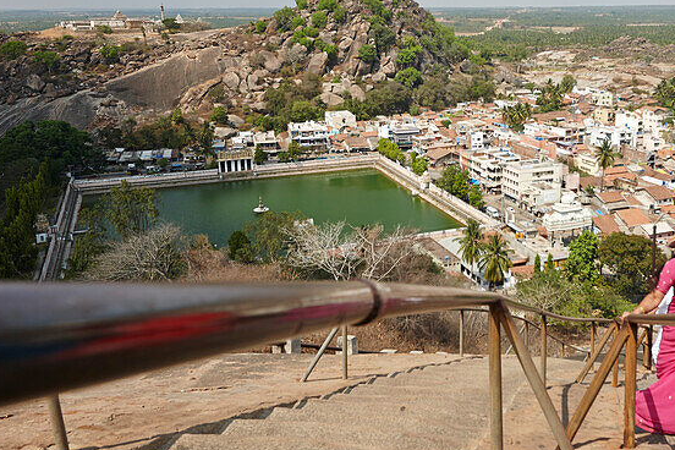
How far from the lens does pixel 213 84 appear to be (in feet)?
166

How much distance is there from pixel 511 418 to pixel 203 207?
30371mm

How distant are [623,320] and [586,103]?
169ft

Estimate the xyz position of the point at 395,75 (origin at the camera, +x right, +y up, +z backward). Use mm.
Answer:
(4633, 11943, -53539)

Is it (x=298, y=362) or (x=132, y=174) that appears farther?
(x=132, y=174)

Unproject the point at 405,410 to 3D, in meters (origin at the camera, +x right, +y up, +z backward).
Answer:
(0.29, -0.74, -2.85)

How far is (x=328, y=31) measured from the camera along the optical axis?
186 ft

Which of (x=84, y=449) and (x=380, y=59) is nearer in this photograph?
(x=84, y=449)

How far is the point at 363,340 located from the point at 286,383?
5.06 metres

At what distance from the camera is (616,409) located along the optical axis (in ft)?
10.6

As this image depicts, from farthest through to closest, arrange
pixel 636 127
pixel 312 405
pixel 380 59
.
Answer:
pixel 380 59
pixel 636 127
pixel 312 405

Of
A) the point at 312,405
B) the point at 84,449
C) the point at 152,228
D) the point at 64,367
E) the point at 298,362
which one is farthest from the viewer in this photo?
the point at 152,228

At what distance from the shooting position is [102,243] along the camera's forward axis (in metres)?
21.8

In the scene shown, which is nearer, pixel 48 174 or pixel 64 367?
pixel 64 367

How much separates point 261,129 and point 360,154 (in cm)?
832

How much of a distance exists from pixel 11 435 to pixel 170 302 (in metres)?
2.33

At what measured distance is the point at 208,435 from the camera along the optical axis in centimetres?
229

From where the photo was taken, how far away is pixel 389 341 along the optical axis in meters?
9.44

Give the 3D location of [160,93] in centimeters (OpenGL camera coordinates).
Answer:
(-1215, 942, -5036)

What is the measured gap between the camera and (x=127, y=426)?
2.71 m

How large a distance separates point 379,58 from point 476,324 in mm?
44580

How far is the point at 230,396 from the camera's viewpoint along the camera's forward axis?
138 inches

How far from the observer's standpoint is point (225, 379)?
4.30m
